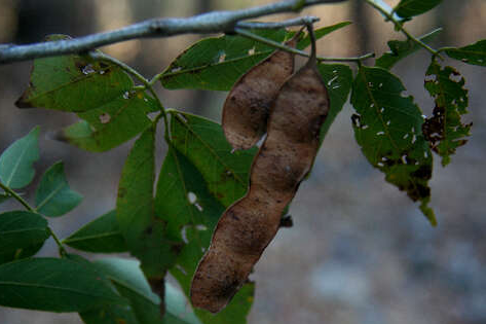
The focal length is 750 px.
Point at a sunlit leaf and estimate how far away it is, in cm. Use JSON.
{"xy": [226, 59], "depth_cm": 29.9}
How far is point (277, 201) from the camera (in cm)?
26.5
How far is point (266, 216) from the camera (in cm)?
26.8
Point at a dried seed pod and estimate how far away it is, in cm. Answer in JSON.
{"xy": [265, 187], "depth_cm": 26.5}
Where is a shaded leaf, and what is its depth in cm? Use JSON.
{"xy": [195, 238], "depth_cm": 33.2}
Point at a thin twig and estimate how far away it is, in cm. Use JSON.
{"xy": [297, 50], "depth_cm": 26.3}
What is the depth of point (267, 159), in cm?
26.4
